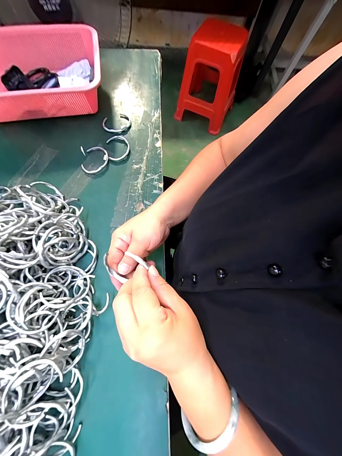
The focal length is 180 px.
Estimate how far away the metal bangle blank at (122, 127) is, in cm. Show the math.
Opposite edges: (102, 124), (131, 124)
Actual span ≈ 7.1 cm
Span in the image = 131 - 102 = 29 px
Depth = focal length × actual span / span in the image = 180 × 7.1 / 29 = 44.1 cm
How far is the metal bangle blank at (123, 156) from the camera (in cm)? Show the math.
Opposite edges: (118, 135), (118, 162)
Actual span ≈ 6.3 cm
Span in the image = 162 - 135 = 27 px
Depth = focal length × actual span / span in the image = 180 × 6.3 / 27 = 42.0 cm
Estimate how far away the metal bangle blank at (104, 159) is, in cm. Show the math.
Opposite edges: (94, 146), (94, 174)
Actual span ≈ 6.2 cm
Span in the image = 174 - 146 = 28 px
Depth = focal length × actual span / span in the image = 180 × 6.2 / 28 = 39.9 cm
